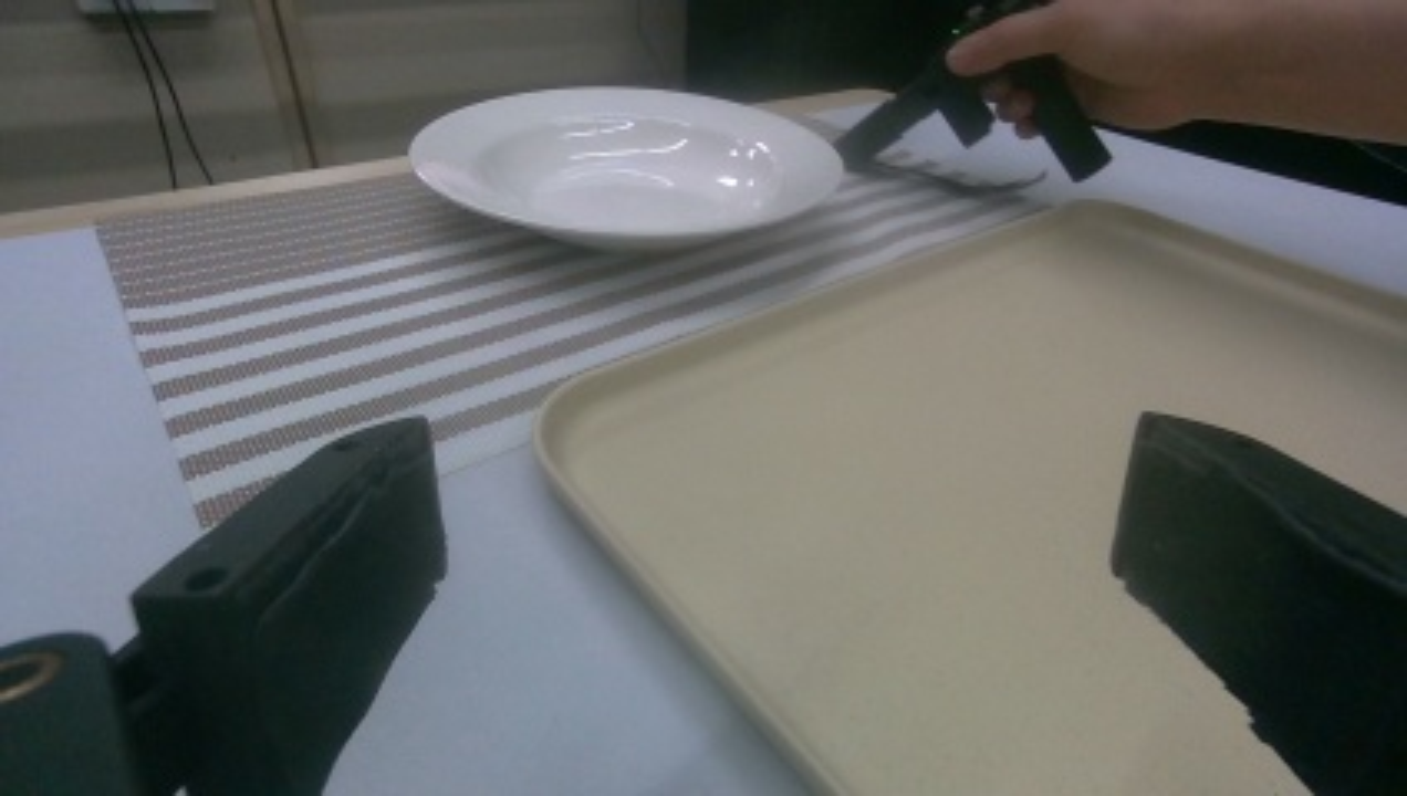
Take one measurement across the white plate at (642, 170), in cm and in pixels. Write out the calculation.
Real size ~ 20.5 cm
Opposite edges: (416, 169), (841, 169)
Size in pixels = 841 - 416 = 425 px
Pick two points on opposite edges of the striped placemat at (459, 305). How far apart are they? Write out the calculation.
Real size ~ 41.3 cm
Opposite edges: (151, 376), (953, 192)
Size in pixels = sqrt((953 - 151)**2 + (376 - 192)**2) = 823 px
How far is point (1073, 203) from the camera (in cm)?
40.3
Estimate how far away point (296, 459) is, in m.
0.22
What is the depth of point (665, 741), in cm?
15.7
